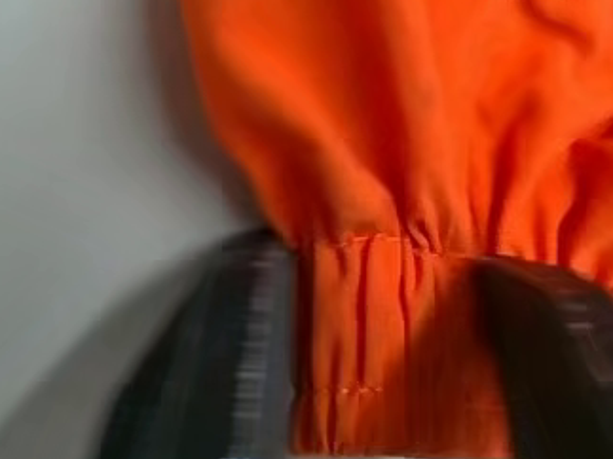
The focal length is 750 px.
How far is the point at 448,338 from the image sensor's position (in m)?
0.096

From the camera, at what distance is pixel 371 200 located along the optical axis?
0.091m

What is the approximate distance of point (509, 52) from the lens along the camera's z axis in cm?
10.2

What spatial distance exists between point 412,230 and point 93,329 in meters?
0.043

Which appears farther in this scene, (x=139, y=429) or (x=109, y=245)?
(x=109, y=245)

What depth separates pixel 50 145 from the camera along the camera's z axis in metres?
0.090

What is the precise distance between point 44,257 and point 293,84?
0.037m

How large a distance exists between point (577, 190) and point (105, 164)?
0.065 meters

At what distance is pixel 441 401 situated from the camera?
0.096 m

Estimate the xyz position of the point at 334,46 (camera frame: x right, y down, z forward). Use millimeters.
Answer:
(3, -21, 87)

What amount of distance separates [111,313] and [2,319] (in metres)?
0.013

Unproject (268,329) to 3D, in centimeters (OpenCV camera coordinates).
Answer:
(-0.4, 1.0, 7.6)

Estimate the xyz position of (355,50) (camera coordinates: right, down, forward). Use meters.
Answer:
(0.006, -0.021, 0.087)

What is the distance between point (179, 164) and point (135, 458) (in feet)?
0.152

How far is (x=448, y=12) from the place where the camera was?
0.095 metres

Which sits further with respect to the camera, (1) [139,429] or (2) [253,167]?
(2) [253,167]

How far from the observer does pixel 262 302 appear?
3.14 inches

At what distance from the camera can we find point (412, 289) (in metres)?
0.094

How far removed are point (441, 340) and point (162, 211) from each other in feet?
0.132

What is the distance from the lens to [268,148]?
0.290 ft
